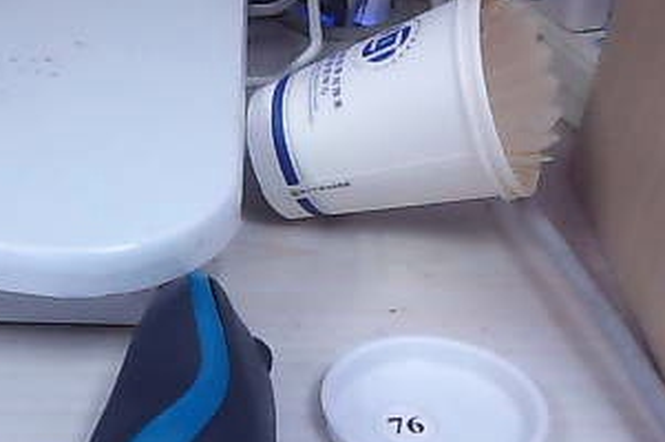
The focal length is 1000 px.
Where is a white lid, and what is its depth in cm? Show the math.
Position in the image: (434, 416)
Endpoints: (325, 416), (546, 416)
Size in pixels = 546 − 325 = 221 px
True size ≈ 6.8 cm
Distance = focal length × true size ÷ size in pixels = 1000 × 6.8 ÷ 221 = 30.8 cm
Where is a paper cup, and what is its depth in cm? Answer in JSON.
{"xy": [381, 124], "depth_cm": 35.1}
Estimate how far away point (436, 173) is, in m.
0.353
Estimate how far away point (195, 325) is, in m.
0.270
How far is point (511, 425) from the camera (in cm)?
31.4
